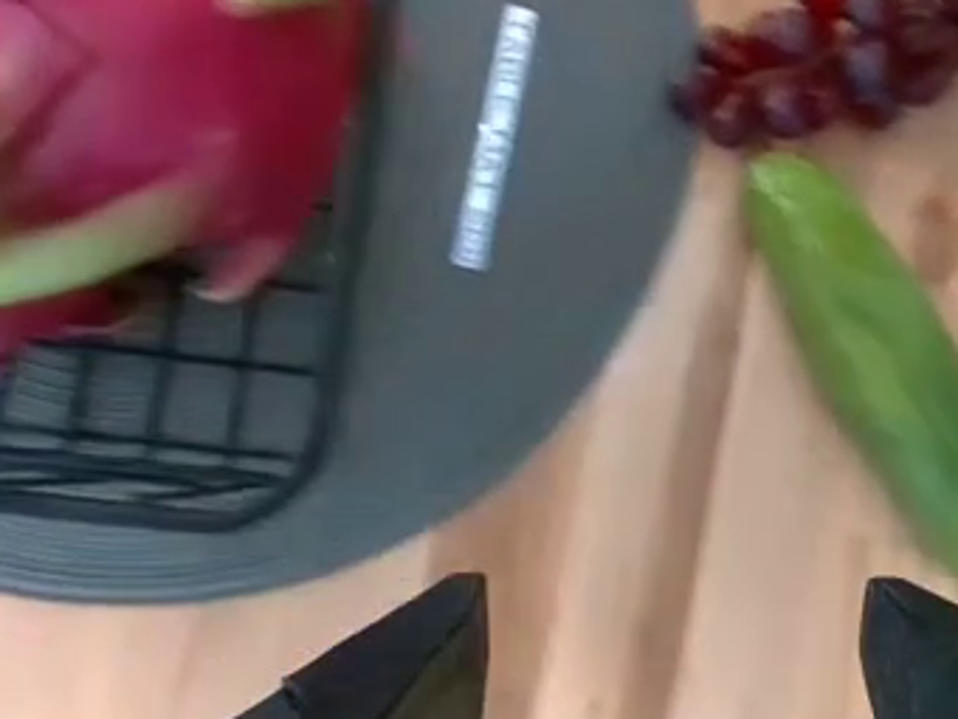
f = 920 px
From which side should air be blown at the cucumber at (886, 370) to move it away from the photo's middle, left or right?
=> Left
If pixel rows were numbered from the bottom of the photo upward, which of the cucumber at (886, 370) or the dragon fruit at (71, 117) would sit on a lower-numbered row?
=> The cucumber
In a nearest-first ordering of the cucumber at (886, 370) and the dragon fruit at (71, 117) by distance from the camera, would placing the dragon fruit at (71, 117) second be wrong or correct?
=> Wrong
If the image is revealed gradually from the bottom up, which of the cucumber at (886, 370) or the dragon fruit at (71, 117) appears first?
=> The cucumber
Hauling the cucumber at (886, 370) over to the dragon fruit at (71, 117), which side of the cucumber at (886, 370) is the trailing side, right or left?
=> Right
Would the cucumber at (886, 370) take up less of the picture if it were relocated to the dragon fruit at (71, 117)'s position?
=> No
